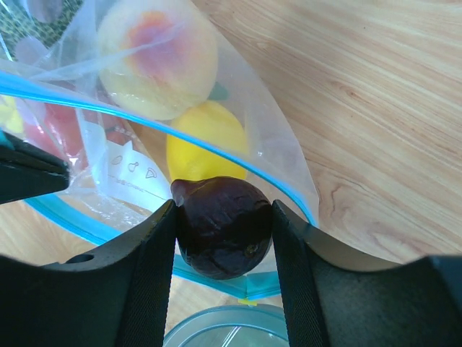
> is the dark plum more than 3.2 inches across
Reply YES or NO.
NO.
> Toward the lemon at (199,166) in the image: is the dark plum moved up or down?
Up.
